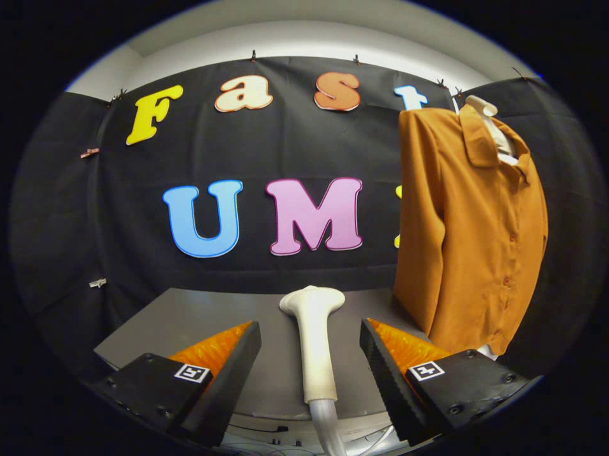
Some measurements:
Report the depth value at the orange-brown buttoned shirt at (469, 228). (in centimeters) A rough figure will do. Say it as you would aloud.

Twenty-four centimetres.

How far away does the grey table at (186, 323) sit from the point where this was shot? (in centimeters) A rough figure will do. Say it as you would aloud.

Twenty-nine centimetres.

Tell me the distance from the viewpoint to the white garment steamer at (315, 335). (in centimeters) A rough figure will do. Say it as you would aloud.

Twenty-three centimetres.

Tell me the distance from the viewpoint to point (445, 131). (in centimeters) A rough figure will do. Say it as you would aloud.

Twenty-three centimetres.

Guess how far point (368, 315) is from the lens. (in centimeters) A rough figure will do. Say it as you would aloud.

Thirty-one centimetres.

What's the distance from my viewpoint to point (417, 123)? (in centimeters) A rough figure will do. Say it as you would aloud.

Twenty-four centimetres.

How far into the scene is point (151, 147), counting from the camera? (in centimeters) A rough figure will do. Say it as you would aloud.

Sixty-two centimetres.

